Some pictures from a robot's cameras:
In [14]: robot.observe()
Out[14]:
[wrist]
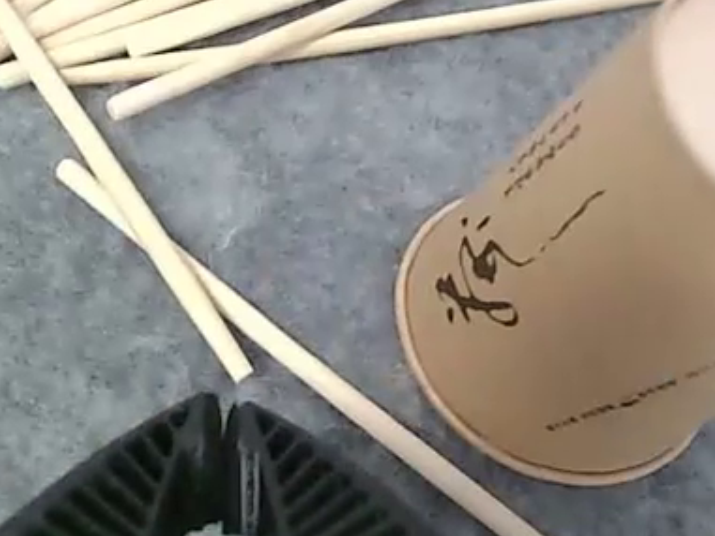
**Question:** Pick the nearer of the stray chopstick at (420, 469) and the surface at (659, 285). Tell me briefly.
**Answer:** The surface at (659, 285), it seems.

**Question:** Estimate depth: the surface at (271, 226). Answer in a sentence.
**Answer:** The surface at (271, 226) sits about 19.2 cm away.

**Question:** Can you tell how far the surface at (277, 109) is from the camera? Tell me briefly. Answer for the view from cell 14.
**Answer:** 20.4 cm or so.

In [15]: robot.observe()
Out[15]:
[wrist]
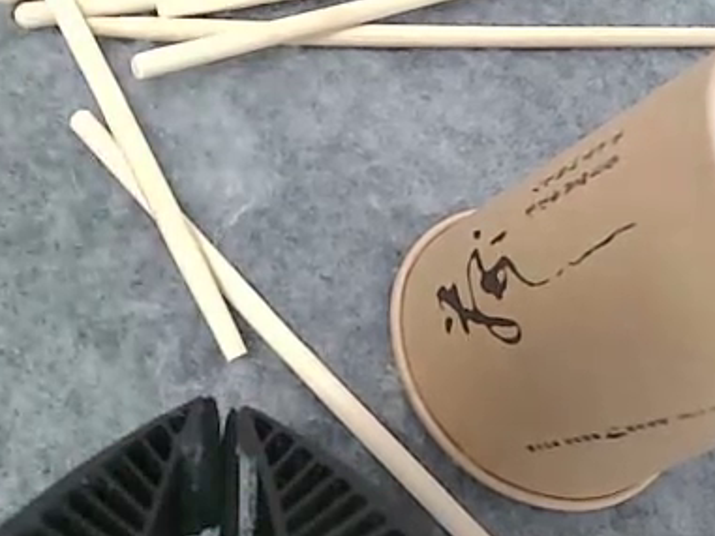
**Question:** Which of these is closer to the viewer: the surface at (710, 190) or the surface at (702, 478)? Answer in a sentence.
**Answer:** The surface at (710, 190) is closer.

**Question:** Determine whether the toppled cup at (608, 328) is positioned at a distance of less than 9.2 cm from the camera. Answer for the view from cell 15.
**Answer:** Nope

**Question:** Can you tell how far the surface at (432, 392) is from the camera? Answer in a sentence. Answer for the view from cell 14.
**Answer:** Its depth is about 18.2 cm.

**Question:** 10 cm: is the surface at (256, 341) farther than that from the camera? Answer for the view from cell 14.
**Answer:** Yep

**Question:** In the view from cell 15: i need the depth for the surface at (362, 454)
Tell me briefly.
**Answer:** 17.7 cm or so.

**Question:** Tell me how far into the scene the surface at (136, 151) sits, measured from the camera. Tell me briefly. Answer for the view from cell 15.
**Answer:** Depth: 17.5 cm.

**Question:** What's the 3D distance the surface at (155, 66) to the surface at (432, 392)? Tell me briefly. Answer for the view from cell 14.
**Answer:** Estimated: 9.6 cm.

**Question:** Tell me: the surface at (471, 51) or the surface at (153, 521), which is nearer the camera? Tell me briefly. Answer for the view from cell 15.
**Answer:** Should be the surface at (153, 521).

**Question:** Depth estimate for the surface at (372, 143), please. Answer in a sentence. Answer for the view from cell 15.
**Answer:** I'd estimate 20.5 cm.

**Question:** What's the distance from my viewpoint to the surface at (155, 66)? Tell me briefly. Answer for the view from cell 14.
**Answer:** Depth: 19.3 cm.

